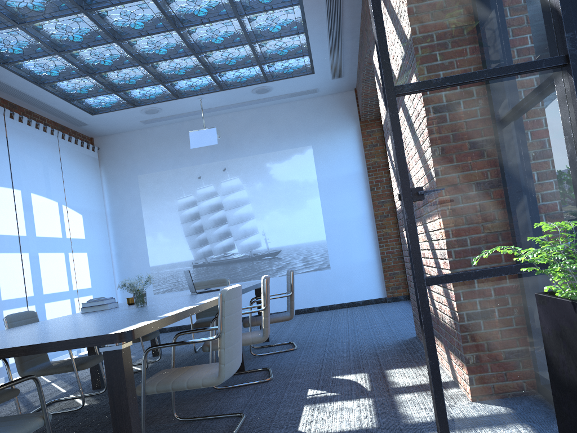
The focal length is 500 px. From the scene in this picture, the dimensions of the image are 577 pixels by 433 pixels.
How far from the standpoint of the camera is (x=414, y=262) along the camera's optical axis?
2.11 meters

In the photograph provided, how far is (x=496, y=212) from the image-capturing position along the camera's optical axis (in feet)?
6.92

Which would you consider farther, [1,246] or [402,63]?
[1,246]

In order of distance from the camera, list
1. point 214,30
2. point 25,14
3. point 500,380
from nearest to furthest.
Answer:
point 500,380 < point 25,14 < point 214,30

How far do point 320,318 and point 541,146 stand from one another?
6419 millimetres

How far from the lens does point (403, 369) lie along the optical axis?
4153 mm

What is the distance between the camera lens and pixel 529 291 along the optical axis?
2.09 m

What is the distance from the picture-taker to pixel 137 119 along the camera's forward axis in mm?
9180

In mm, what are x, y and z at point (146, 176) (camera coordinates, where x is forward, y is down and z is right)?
(9770, -1178, -2784)

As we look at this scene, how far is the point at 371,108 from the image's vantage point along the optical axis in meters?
8.80

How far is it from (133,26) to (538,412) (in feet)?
18.8

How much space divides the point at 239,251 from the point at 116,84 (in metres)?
3.67

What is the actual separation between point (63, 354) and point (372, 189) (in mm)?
5870

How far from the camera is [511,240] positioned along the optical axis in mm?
2102

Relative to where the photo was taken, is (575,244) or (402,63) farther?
(402,63)

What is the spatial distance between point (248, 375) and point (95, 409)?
1.38m

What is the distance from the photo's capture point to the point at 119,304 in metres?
5.88

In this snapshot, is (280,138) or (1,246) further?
(280,138)

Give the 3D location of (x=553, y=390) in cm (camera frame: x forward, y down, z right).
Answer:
(108, 33, 57)

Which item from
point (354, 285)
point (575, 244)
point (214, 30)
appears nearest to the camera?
point (575, 244)

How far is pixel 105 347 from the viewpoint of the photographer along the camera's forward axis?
8.18 ft

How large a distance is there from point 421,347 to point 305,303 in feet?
14.9

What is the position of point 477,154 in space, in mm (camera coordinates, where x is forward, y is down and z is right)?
(2127, -350, 805)
